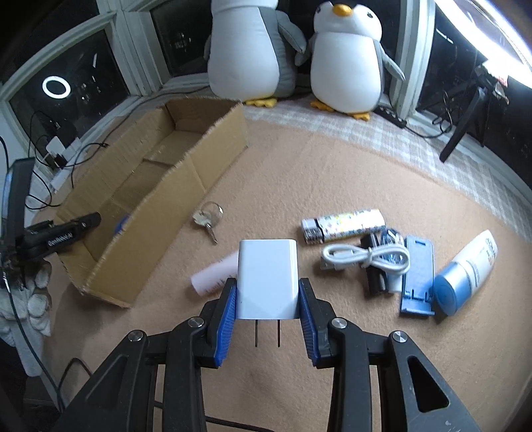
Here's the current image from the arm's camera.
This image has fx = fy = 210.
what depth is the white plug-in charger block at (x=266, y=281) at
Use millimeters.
About 107 millimeters
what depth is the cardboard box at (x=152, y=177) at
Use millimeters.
About 242 millimeters
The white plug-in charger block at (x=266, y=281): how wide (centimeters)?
About 3.3 centimeters
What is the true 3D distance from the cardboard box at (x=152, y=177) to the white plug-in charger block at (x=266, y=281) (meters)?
About 0.230 meters
